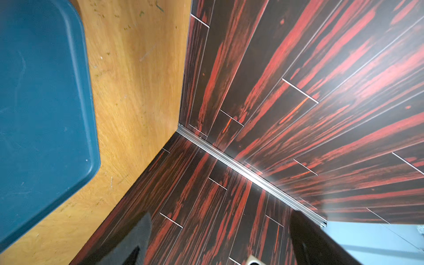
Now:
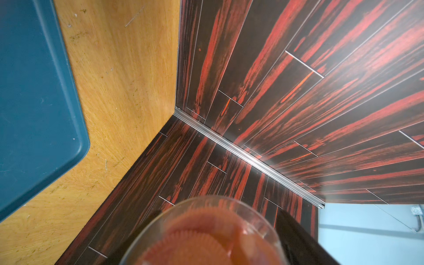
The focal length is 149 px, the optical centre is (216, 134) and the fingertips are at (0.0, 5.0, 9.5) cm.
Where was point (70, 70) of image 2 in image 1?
[92, 102]
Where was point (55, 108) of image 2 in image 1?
[75, 135]
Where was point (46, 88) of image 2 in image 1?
[70, 118]
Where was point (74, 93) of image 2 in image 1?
[92, 121]
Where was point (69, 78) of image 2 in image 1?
[90, 109]
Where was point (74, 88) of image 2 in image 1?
[93, 116]
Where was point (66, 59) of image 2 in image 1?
[90, 94]
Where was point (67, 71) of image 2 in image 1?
[89, 103]
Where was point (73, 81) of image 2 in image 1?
[93, 111]
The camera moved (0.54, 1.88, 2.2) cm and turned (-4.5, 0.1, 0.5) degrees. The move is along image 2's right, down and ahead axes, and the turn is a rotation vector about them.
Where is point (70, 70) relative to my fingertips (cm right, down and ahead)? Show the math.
Match in image 1: (92, 102)
Lens distortion: small, but non-square pixels can throw off triangulation
Depth by eye: about 19.8 cm
Right of the camera: about -19.5 cm
Down from the camera: about -8.0 cm
From the fingertips = (right, down, depth) - fingertips = (-19.5, -8.0, 19.8) - (0.0, 5.0, 9.5) = (-19.5, -13.0, 10.3) cm
Between the fingers? no
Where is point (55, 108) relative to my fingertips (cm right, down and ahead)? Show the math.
Match in image 1: (75, 135)
Lens distortion: small
With the camera's turn undone = (75, 135) rotated by (4.5, -0.1, -0.5) degrees = (74, 125)
Disparity in x = 74 - 55 = 19 px
Pixels from centre = 74 - 216 = -142 px
Depth = (focal length * move right - pixels from centre * move ahead) / disparity = (149 * 0.54 - (-142) * 2.2) / 19 = (80.46 - (-312.4)) / 19 = 392.86 / 19 = 20.7 cm
Right of the camera: about -22.6 cm
Down from the camera: about -3.3 cm
From the fingertips = (right, down, depth) - fingertips = (-22.6, -3.3, 20.7) - (0.0, 5.0, 9.5) = (-22.6, -8.3, 11.2) cm
Between the fingers? no
